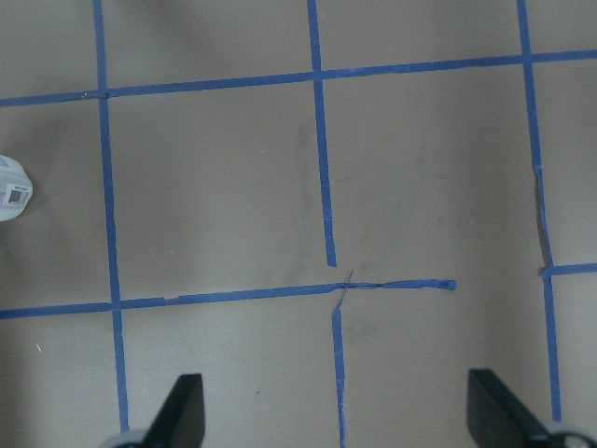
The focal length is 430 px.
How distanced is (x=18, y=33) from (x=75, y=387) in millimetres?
406

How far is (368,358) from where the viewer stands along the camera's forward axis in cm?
48.2

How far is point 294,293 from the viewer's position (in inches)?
19.04

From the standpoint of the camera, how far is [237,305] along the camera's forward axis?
0.484 meters

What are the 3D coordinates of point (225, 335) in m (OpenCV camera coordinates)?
(-0.083, 0.123, 0.483)

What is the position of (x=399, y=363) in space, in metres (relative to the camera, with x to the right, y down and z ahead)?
(0.111, 0.153, 0.482)

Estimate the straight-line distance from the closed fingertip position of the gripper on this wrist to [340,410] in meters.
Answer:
0.355

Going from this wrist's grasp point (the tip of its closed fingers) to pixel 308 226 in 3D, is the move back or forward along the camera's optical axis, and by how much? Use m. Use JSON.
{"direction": "forward", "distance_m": 0.324}

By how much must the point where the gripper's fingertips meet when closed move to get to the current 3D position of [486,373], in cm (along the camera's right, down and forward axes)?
(4.8, -1.0, -2.1)

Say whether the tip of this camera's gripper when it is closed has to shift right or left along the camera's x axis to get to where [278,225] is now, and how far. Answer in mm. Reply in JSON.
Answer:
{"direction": "left", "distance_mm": 36}

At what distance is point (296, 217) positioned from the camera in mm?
485

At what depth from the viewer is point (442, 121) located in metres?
0.486

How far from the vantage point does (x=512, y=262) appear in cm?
48.3

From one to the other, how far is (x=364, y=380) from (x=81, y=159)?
0.402 metres

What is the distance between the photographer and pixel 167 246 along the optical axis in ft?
1.591

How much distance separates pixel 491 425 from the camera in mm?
127

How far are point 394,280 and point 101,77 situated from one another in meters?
0.400

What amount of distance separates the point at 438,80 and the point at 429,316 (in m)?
0.265

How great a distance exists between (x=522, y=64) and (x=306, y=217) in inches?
11.73

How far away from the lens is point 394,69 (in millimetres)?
487

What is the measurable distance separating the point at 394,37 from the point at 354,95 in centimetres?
8.0

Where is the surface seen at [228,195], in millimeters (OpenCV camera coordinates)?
(-80, -34, 485)
